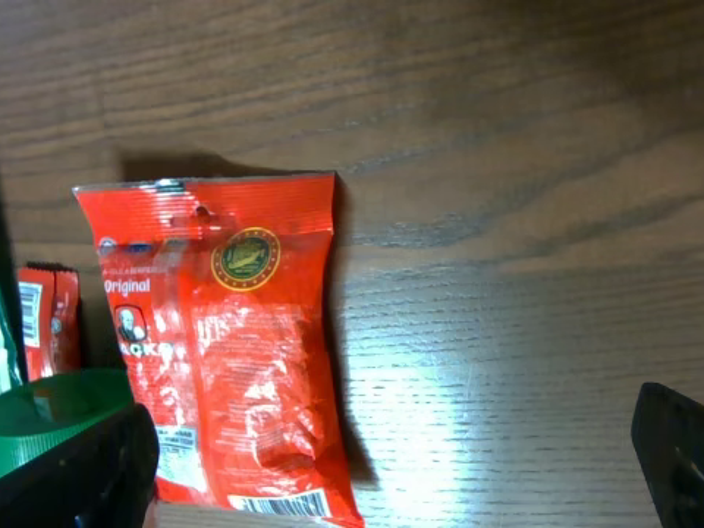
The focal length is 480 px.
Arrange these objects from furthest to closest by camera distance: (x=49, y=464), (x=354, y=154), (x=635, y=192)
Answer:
(x=354, y=154), (x=635, y=192), (x=49, y=464)

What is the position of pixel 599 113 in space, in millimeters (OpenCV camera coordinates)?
(90, -55, 167)

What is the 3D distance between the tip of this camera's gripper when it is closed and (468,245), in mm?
113

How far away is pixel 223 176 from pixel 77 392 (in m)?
0.125

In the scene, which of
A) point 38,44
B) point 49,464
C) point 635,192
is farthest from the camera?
point 38,44

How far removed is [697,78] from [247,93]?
171 millimetres

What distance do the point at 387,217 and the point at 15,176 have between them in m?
0.193

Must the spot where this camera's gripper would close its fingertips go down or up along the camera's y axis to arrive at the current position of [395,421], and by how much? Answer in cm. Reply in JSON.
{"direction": "down", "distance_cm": 3.8}

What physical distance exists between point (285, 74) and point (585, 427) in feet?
0.634

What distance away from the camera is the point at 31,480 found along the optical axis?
0.225ft

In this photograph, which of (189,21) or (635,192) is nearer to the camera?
(635,192)

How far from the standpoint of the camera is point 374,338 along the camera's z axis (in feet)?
0.694

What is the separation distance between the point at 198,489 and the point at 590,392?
17.5cm

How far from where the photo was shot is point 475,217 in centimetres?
18.7

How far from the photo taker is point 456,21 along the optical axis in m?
0.174

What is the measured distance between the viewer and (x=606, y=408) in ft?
0.620

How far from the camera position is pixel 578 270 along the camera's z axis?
180 mm

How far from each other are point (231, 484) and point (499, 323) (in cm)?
13.4

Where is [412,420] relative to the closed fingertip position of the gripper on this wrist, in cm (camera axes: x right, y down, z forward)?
(2.2, 3.7, 12.0)

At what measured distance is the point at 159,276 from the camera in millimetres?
202

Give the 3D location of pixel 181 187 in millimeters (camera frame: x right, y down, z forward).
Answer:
(-71, -32, 204)

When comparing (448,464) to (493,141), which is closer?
(493,141)

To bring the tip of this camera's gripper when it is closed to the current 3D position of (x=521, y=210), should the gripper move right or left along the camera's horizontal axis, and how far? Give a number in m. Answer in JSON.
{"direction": "right", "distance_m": 0.060}

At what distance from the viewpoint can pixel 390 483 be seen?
8.89 inches

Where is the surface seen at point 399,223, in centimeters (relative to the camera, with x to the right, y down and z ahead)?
(2.0, -1.7, 19.7)

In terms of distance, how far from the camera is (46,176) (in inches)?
9.58

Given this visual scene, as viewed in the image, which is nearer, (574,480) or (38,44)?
(574,480)
